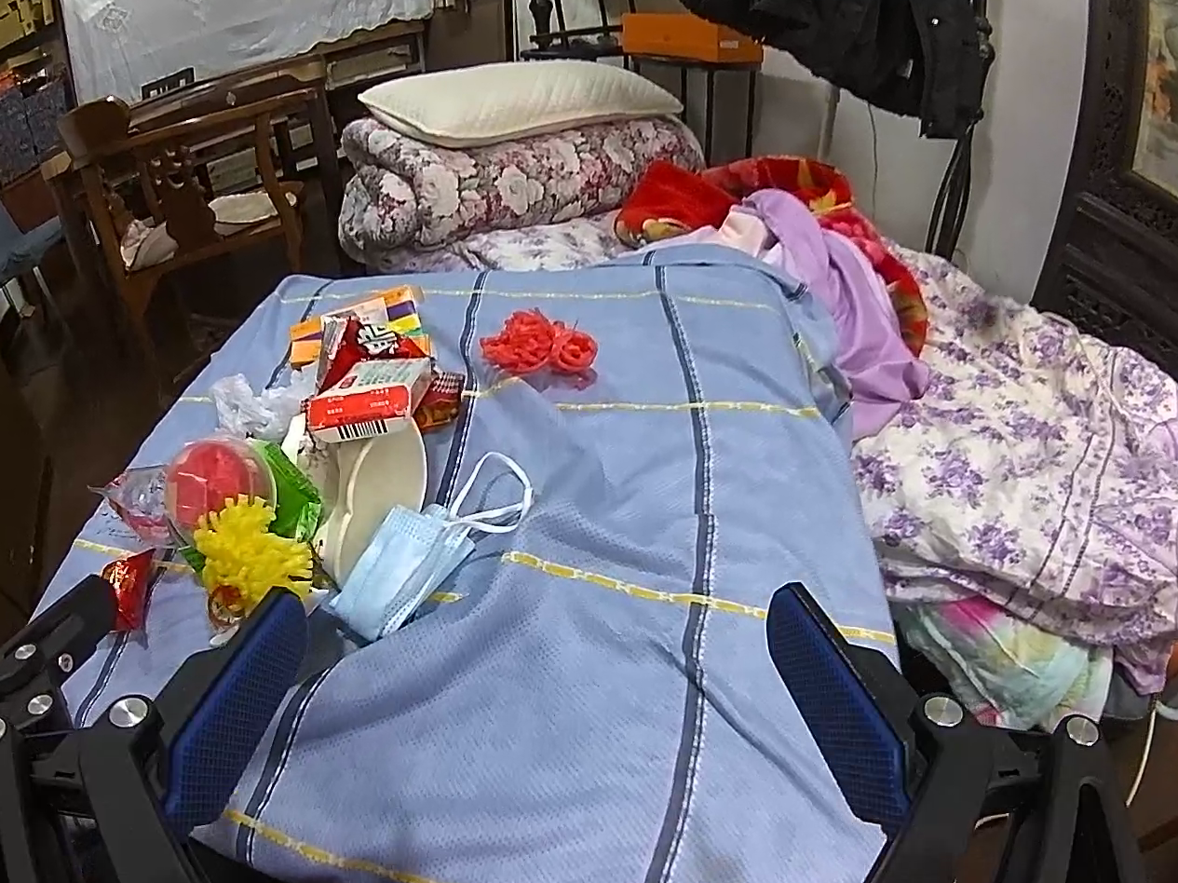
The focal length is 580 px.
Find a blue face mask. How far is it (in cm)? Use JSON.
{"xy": [402, 565], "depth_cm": 25.6}
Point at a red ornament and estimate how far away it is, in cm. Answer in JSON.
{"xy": [542, 346], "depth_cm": 41.2}
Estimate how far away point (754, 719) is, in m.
0.226
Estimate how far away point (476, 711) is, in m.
0.231
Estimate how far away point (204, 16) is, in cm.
194.4
